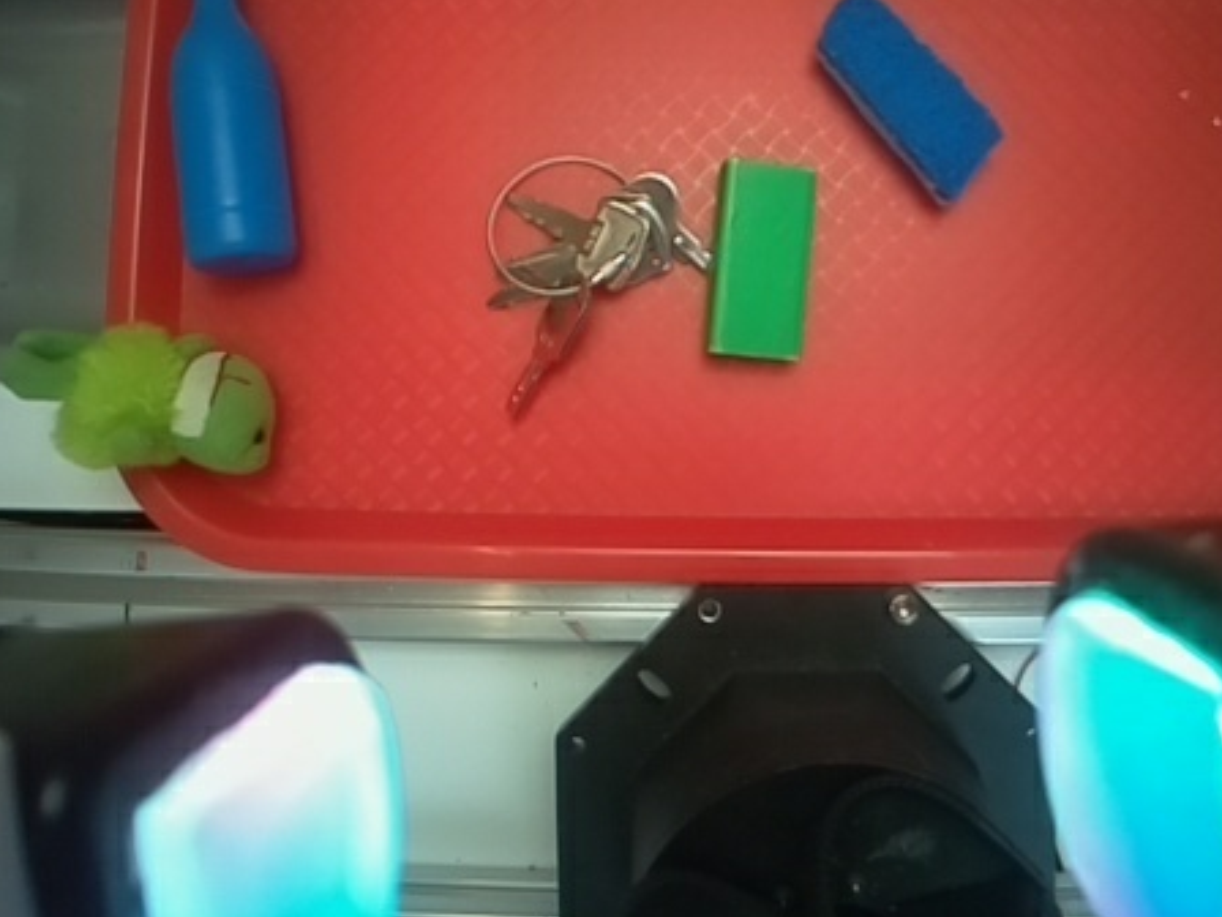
Distance between the flat blue sponge at (909, 91) and the blue bottle at (230, 140) please
Answer in metres. No need to be exact. Answer: 0.22
Estimate the actual length of the green block. Answer in metres. No need to be exact. Answer: 0.06
Give me the width of the flat blue sponge, please. Answer in metres. No need to be exact. Answer: 0.03
Quick check: width of the green block? Answer in metres. No need to be exact. Answer: 0.03
Work out how far the tray at (1046, 416) is from the green plush toy at (148, 405). Answer in metres. No need to be exact. Answer: 0.29
